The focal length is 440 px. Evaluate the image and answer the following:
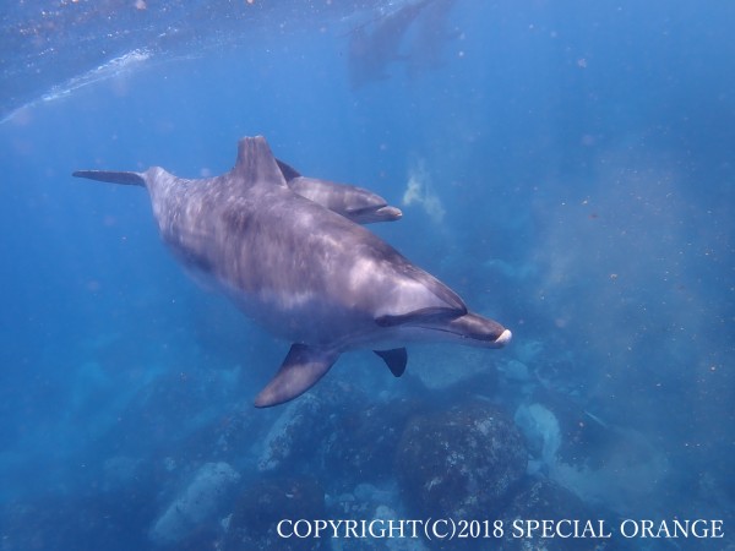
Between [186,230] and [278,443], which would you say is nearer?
[186,230]

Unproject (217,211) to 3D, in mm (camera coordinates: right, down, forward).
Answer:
(-1885, -808, 5492)

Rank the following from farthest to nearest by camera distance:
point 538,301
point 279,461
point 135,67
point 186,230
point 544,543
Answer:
point 135,67 → point 538,301 → point 279,461 → point 544,543 → point 186,230

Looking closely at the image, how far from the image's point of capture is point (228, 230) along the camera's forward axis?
515 centimetres

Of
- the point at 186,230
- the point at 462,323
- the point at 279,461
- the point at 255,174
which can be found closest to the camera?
the point at 462,323

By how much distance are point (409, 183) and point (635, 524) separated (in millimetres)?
23478

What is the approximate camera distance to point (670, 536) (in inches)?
418

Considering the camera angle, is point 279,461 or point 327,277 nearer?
point 327,277

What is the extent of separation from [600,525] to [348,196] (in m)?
9.95

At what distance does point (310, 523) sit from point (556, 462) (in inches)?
276

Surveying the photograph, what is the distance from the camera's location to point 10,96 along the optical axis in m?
26.1

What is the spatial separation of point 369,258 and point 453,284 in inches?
600

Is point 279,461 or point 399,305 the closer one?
point 399,305

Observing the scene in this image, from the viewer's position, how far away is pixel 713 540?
409 inches

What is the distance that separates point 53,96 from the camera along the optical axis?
31.7 meters

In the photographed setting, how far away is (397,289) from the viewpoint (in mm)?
3383

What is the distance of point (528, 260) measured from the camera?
20.5 metres

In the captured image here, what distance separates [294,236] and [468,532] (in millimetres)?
9413

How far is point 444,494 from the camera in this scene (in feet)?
33.5

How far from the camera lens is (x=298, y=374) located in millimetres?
4164

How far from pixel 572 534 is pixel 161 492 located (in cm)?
1333

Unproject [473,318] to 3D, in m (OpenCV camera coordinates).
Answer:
(0.81, 0.33, 3.36)

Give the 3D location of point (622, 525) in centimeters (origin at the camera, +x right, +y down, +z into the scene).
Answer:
(608, 596, 1041)
